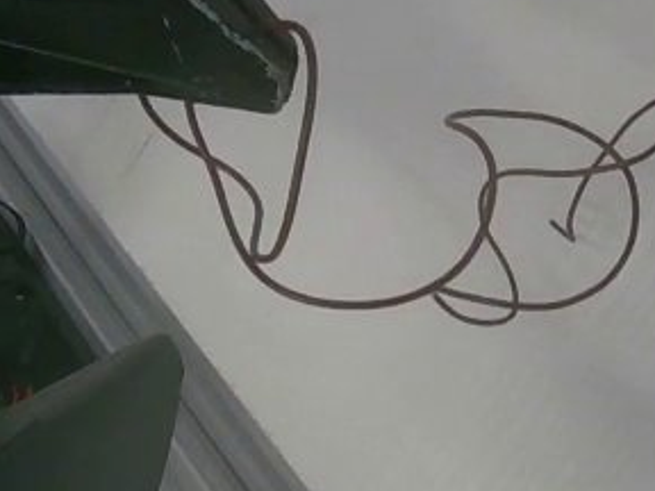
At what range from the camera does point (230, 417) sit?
39.2cm

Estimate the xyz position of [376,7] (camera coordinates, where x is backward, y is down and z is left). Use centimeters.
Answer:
(-37.8, -10.2, -2.1)

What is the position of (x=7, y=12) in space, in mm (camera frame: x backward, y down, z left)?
(-178, -45, 61)

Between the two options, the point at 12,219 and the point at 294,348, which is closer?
the point at 294,348

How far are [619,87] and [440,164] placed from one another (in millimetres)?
76

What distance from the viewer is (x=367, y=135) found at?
369 millimetres

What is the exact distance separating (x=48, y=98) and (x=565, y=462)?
14.27 inches

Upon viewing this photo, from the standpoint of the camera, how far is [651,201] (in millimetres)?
290

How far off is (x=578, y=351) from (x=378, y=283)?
90 millimetres

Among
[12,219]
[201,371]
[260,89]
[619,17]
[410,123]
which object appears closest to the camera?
[260,89]

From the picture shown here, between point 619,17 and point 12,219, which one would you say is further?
point 12,219

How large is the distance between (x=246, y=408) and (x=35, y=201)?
0.199m

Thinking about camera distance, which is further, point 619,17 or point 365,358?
point 365,358

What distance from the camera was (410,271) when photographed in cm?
34.6

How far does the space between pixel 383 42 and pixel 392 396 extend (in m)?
0.148

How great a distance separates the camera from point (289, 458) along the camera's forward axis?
0.368 meters

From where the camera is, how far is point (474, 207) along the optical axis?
0.333m

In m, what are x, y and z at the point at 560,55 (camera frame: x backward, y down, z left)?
(-0.320, -0.071, -0.086)

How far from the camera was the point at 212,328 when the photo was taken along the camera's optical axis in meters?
0.408

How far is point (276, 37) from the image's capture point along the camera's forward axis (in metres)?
0.183

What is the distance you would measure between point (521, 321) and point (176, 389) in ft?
0.610

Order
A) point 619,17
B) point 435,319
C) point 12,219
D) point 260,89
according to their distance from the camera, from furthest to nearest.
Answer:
point 12,219
point 435,319
point 619,17
point 260,89

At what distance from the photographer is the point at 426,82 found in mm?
355
